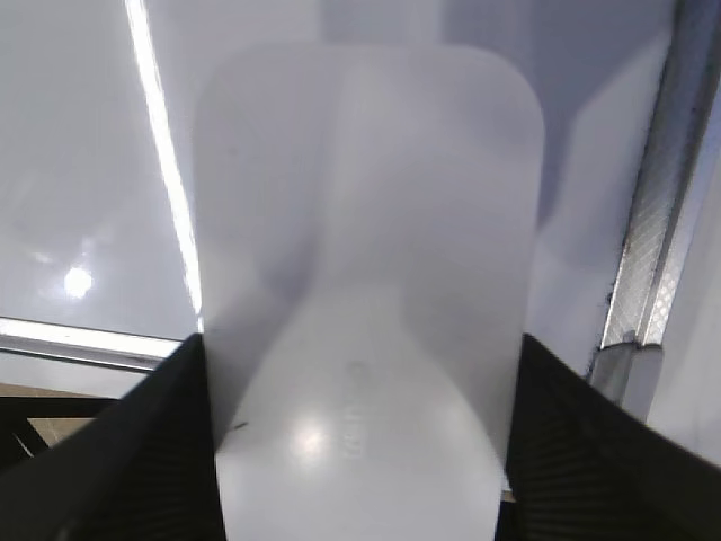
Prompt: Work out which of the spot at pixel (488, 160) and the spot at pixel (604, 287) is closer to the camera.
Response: The spot at pixel (488, 160).

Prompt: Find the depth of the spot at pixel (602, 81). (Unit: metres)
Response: Approximately 0.153 m.

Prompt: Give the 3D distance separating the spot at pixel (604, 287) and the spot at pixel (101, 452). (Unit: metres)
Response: Approximately 0.158 m.

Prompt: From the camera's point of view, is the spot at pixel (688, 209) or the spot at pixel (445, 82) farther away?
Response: The spot at pixel (688, 209).

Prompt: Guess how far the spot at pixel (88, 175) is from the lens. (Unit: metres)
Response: Approximately 0.207 m.

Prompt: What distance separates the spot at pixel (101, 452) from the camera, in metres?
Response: Approximately 0.075 m.

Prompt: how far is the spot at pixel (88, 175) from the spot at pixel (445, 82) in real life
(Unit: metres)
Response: Approximately 0.165 m.

